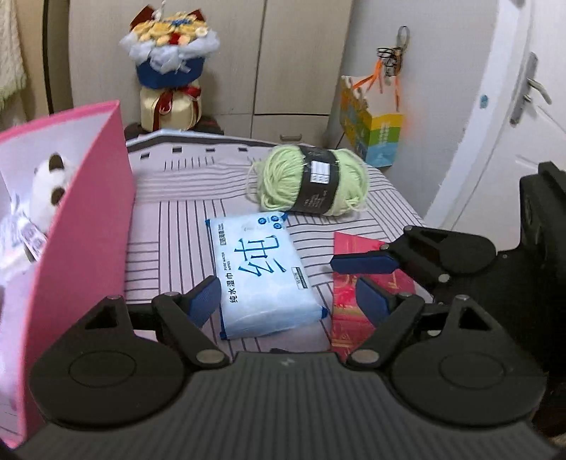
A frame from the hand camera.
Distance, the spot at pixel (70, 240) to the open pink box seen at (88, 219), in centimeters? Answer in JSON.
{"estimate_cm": 3.2}
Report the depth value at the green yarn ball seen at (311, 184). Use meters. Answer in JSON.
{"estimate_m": 0.257}
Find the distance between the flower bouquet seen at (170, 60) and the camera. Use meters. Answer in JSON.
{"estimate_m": 0.510}
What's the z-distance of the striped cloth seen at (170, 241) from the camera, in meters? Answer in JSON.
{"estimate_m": 0.241}
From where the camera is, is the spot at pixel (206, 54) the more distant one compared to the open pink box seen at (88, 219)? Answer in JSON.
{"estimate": true}
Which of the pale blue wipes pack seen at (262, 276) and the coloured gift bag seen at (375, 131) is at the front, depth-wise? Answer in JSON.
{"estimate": "pale blue wipes pack"}
